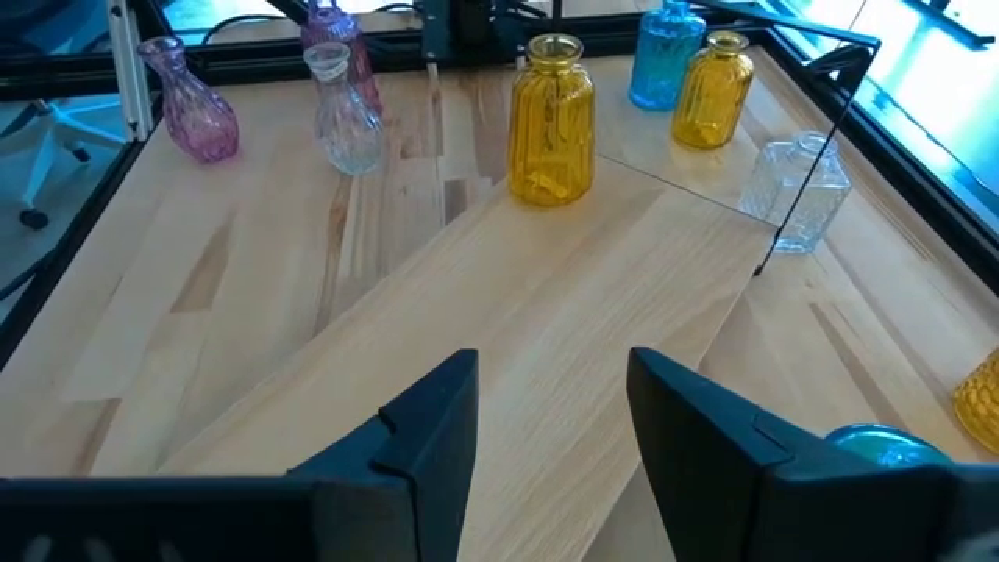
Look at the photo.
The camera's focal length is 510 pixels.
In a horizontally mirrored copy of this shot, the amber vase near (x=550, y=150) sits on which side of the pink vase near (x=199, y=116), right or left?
left
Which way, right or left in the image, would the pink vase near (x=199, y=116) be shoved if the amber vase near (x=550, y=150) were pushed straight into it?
left
